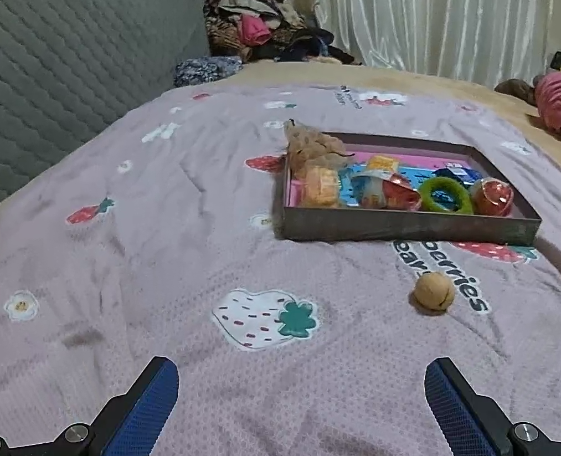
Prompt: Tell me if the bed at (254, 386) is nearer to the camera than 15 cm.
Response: No.

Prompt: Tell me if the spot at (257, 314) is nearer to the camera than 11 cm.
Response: No.

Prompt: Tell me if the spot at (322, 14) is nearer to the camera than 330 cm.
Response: Yes.

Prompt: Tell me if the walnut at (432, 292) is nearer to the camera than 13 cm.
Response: No.

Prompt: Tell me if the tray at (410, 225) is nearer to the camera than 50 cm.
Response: Yes.

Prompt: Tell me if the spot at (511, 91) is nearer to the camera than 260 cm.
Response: Yes.

